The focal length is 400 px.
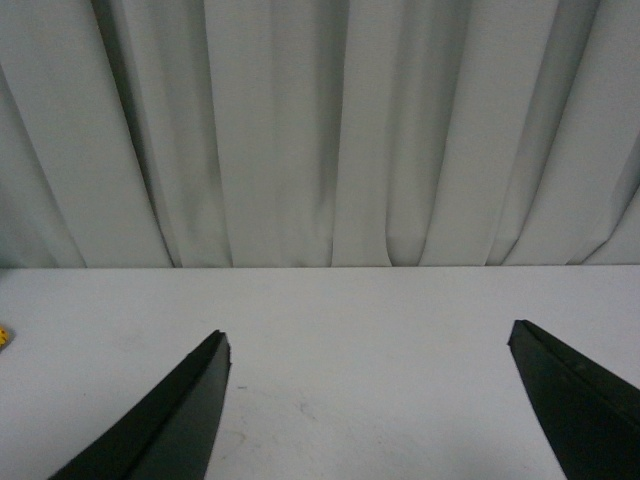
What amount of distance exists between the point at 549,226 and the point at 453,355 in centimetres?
23.7

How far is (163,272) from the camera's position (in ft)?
1.918

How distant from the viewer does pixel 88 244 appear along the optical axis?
1.858ft

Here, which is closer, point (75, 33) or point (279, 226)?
point (75, 33)

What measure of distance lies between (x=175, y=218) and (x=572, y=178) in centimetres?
50.8

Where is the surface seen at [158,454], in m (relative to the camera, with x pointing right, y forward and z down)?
(-0.028, 0.068, 0.036)

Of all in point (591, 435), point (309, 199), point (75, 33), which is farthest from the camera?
point (309, 199)

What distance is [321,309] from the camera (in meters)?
0.512

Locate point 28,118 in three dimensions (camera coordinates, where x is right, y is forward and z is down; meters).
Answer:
(-0.332, 0.448, -0.144)

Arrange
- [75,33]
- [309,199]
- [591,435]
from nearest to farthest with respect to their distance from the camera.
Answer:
[591,435] < [75,33] < [309,199]

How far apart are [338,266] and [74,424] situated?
14.36 inches

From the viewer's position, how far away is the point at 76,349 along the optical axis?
45.6 centimetres

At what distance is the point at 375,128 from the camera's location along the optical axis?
1.459 ft

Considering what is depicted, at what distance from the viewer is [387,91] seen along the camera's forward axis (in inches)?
16.54

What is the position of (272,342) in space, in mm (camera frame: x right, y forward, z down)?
(-56, 462, 113)

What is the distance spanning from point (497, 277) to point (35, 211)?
0.646 meters

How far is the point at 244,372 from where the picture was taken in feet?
1.391

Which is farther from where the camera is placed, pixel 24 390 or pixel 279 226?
pixel 279 226

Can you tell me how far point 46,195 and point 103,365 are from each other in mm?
247

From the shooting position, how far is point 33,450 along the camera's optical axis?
0.351m

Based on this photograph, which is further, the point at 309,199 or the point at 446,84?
the point at 309,199

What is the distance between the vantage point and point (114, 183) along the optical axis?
503 mm

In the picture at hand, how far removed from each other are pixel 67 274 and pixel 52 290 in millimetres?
39
